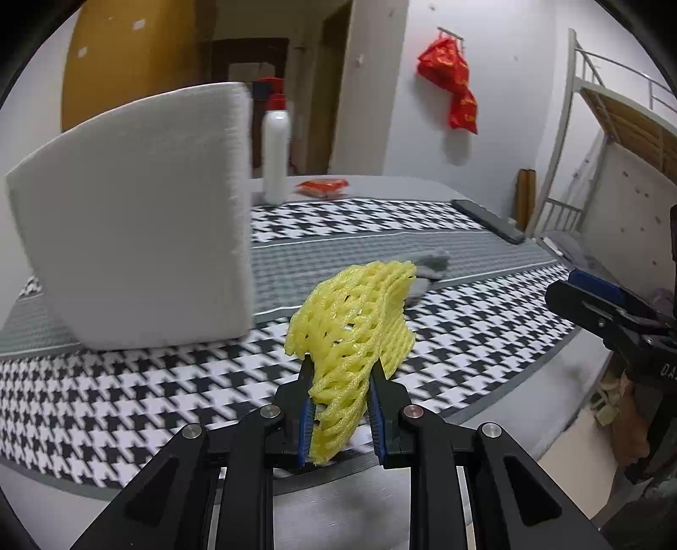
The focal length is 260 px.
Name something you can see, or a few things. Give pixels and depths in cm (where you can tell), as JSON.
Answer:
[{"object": "yellow foam net", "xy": [356, 322]}, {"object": "counter", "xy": [127, 398], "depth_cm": 11.7}]

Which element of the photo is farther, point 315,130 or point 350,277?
point 315,130

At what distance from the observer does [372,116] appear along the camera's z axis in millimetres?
1234

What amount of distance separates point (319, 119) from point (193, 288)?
2.654 metres

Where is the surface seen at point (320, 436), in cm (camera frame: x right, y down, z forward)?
(-0.8, 5.5, 9.0)

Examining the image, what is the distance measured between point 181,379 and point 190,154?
131 mm

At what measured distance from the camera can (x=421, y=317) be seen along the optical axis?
207 millimetres

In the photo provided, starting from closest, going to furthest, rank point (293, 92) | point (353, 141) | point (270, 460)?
point (270, 460) → point (353, 141) → point (293, 92)

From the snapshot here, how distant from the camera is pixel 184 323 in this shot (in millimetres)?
145

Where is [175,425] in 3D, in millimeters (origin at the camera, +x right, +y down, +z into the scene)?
(-95, 75, 114)

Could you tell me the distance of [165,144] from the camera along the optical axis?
0.080 metres

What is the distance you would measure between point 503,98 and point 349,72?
1.081 meters

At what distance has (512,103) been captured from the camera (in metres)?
1.141

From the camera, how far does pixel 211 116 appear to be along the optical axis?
0.264 ft

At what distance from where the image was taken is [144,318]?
132 millimetres

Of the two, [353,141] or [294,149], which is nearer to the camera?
[353,141]

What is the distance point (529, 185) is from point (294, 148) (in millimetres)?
2704

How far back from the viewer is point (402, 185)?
510 mm
